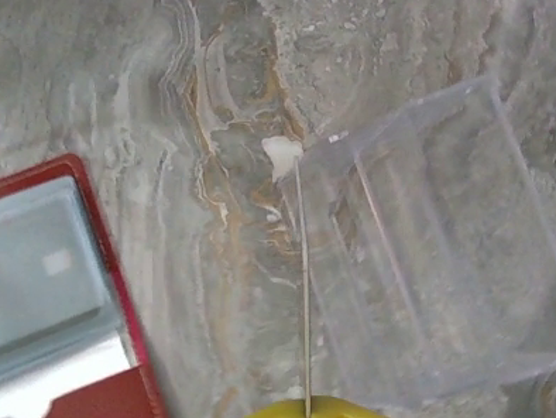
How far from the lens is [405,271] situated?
0.243 metres

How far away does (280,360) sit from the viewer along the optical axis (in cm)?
23.8

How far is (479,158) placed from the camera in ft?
0.824

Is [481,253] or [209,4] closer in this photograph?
[481,253]

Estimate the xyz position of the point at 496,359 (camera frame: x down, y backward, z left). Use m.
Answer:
(0.066, -0.235, -0.095)

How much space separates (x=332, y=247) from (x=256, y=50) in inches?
3.97

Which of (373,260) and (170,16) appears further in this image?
(170,16)

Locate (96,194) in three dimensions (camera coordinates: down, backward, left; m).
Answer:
(-0.007, -0.254, 0.082)

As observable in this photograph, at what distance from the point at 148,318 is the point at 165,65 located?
0.118m

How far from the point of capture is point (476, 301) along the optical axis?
0.240 metres

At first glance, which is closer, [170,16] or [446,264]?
[446,264]

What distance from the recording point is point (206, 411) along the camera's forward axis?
236mm

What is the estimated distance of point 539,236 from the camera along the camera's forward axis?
244 millimetres

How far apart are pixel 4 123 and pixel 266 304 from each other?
0.148 m

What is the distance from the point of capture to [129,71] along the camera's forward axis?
264 millimetres

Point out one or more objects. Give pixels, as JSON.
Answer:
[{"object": "clear box", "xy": [442, 246]}]

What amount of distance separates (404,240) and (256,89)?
0.322ft

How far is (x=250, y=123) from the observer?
0.258 meters
